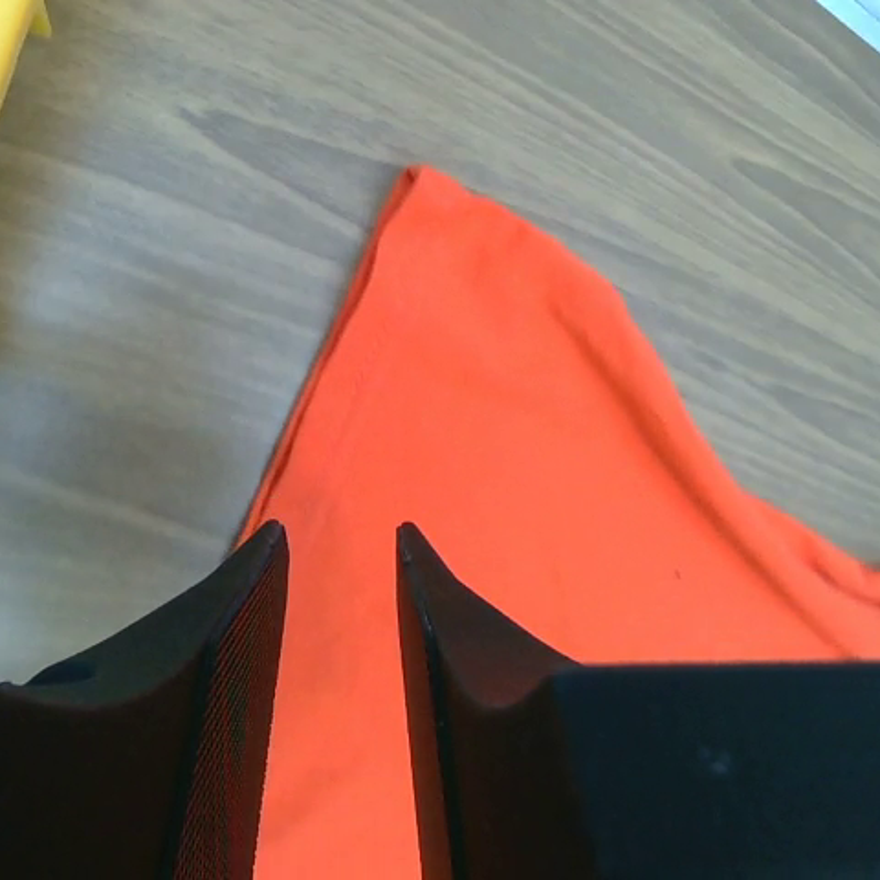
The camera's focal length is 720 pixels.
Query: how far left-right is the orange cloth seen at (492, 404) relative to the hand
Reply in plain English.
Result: Seen from the wrist camera, the orange cloth seen at (492, 404) is offset from the fingertips by 1.9 inches to the right.
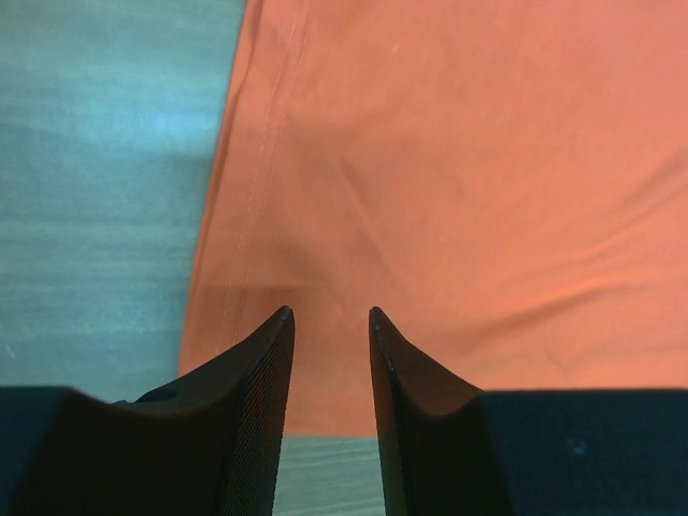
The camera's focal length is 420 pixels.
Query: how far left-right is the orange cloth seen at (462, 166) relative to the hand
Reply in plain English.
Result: Seen from the wrist camera, the orange cloth seen at (462, 166) is offset from the fingertips by 2.2 inches to the right.
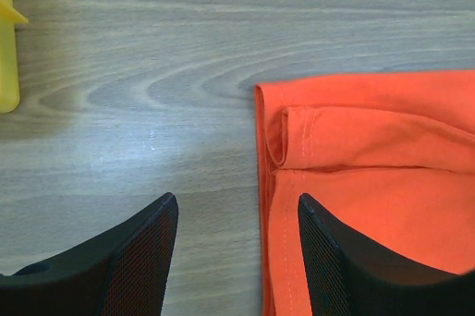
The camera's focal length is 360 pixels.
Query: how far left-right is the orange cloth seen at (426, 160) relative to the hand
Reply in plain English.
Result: Seen from the wrist camera, the orange cloth seen at (426, 160) is offset from the fingertips by 4.9 inches to the right.
